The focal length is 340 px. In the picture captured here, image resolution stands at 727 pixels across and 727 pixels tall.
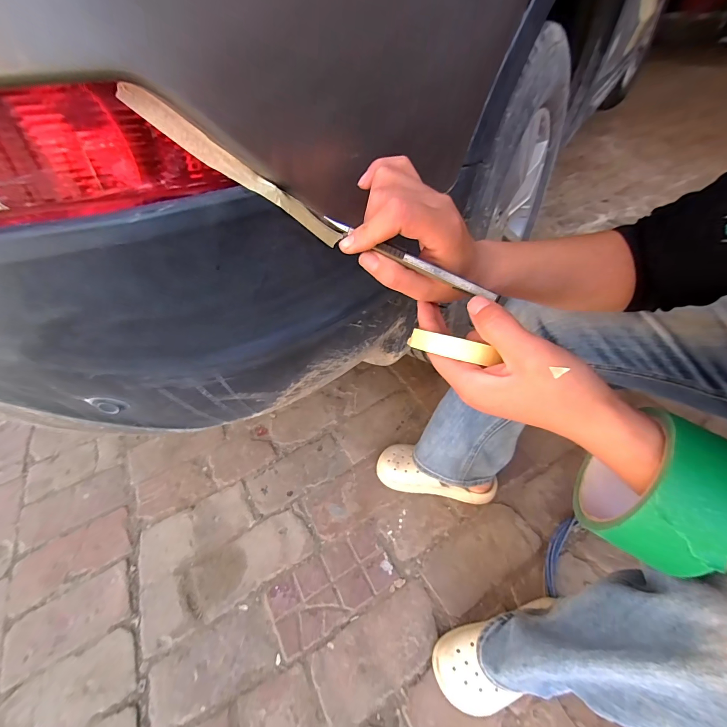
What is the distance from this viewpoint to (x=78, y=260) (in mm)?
201

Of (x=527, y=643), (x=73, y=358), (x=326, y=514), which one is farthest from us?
(x=326, y=514)

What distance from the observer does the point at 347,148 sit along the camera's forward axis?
25.2 cm

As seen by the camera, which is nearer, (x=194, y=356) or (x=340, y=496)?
(x=194, y=356)

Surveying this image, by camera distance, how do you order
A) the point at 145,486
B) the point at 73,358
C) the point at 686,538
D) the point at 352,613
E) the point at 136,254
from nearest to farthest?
the point at 686,538 → the point at 136,254 → the point at 73,358 → the point at 352,613 → the point at 145,486

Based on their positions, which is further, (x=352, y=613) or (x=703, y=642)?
(x=352, y=613)

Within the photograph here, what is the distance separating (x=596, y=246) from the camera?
31.8 centimetres

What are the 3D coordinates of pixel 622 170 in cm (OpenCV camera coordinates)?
(120.8, -90.3, 158.2)

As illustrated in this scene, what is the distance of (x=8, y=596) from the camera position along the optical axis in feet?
2.206

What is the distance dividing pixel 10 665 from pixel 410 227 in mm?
985

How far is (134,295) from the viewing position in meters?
0.227

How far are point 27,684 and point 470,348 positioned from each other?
0.932 meters

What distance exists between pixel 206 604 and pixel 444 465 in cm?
51.8

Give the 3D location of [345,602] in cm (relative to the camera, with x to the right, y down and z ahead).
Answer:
(-3.3, 43.8, 62.2)

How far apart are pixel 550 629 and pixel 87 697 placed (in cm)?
75.1

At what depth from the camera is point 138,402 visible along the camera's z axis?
0.321 meters

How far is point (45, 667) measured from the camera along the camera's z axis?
0.598m

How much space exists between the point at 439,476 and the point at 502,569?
210 mm

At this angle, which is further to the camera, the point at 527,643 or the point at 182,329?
the point at 527,643

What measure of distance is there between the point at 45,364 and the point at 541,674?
1.884 ft

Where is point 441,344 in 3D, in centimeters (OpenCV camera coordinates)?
(5.6, -1.4, 24.4)

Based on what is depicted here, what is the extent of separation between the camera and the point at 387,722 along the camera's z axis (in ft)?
1.706

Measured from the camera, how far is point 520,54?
326 millimetres
